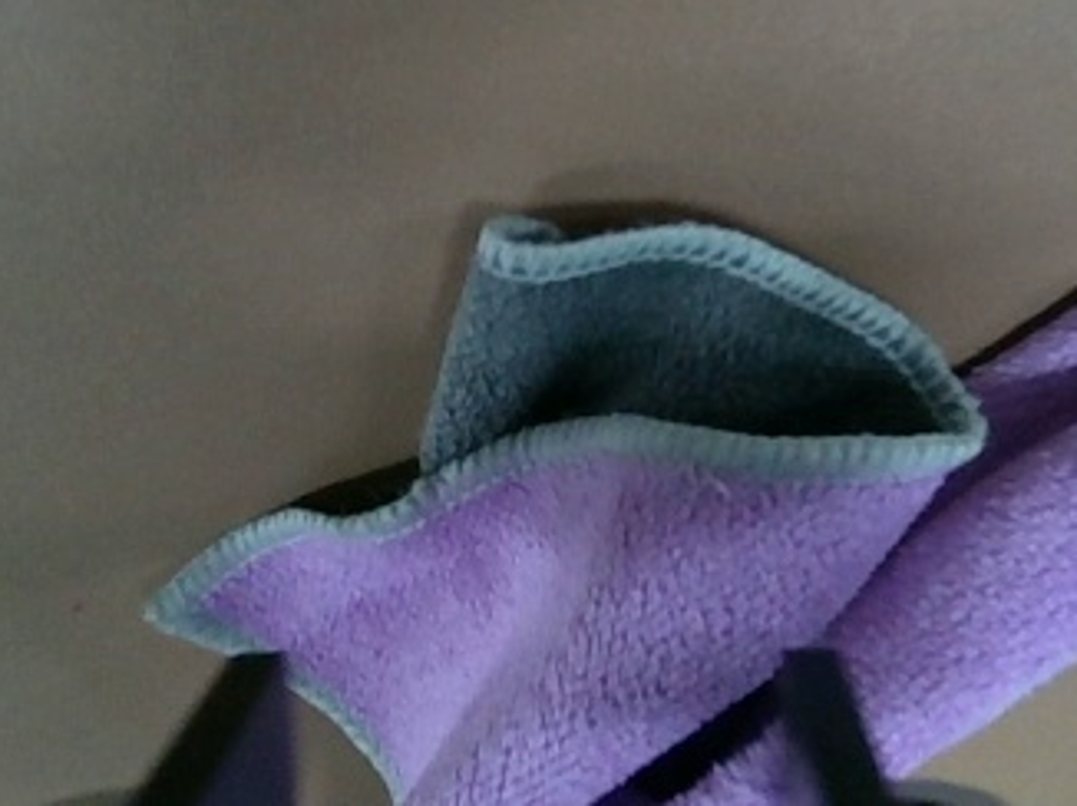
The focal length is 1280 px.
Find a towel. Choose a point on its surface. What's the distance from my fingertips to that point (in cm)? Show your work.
Where the fingertips would meet: at (538, 698), depth ≈ 16.4 cm
Towel: at (698, 460), depth ≈ 16.8 cm
Ahead = object depth - fingertip depth = 16.8 - 16.4 = 0.4 cm
Right of the fingertips ≈ 2.1 cm
Down from the fingertips ≈ -3.0 cm
Distance = √(ahead² + right² + down²) = √(0.4² + 2.1² + (-3.0)²) = 3.7 cm
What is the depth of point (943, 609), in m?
0.176
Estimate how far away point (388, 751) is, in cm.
23.0
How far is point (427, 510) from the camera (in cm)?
19.8
